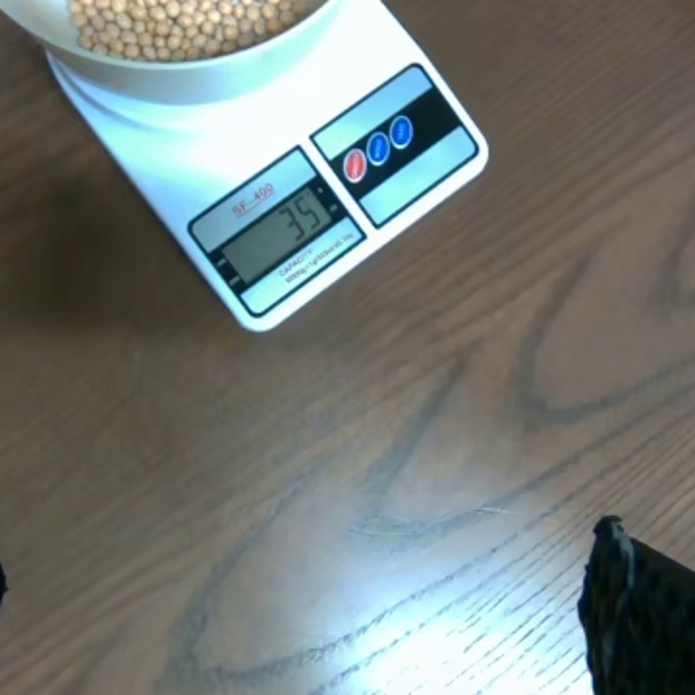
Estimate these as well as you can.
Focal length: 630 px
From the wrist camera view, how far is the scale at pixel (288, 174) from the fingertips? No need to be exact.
23 centimetres
